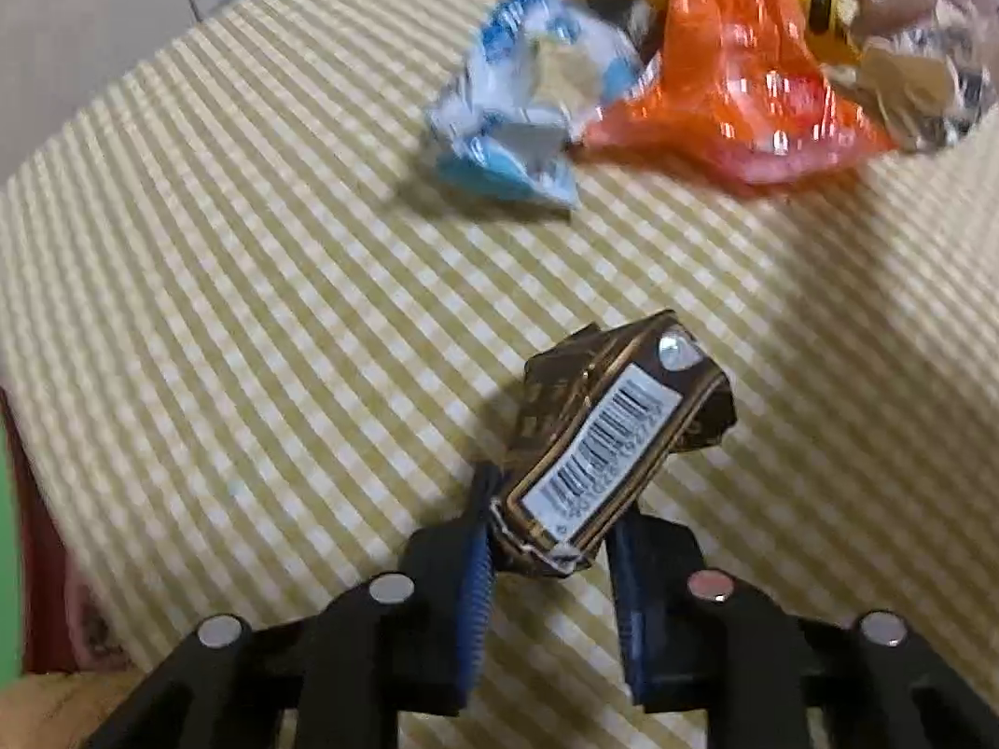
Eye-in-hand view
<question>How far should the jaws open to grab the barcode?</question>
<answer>about 0.012 meters</answer>
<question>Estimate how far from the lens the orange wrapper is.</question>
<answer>about 0.172 meters</answer>
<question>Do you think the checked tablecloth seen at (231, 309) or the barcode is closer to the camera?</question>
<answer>the barcode</answer>
